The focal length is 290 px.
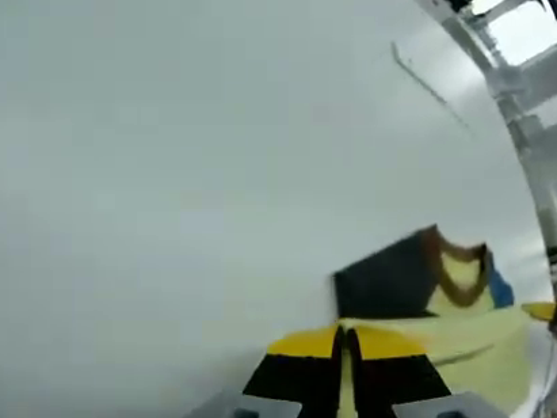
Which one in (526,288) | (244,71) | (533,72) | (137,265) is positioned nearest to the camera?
(137,265)

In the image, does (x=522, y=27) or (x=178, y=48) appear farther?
(x=522, y=27)

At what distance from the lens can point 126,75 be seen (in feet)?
0.44

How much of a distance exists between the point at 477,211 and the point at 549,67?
4624mm

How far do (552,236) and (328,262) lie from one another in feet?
7.21

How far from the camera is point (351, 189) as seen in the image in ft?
0.65

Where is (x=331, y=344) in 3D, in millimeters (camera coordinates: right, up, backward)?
(16, -47, -91)

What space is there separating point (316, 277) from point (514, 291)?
0.38m

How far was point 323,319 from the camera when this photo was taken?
0.15 m

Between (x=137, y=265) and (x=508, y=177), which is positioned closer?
(x=137, y=265)

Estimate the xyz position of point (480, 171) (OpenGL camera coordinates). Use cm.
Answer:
(32.5, 6.2, -38.3)

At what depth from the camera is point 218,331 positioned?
0.393 feet

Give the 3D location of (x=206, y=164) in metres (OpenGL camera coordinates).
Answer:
(-0.038, 0.022, -0.146)

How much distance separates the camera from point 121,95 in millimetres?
130

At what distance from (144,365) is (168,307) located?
0.094 feet

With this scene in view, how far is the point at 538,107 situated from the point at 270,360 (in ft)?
14.97

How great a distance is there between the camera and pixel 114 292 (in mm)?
103

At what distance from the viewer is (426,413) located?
4.8 cm

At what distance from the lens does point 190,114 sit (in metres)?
0.15

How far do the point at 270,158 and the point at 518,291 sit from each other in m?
0.45

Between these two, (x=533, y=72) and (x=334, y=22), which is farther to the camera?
(x=533, y=72)

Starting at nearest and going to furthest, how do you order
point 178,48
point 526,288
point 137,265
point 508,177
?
point 137,265
point 178,48
point 526,288
point 508,177

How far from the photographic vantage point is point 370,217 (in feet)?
0.64
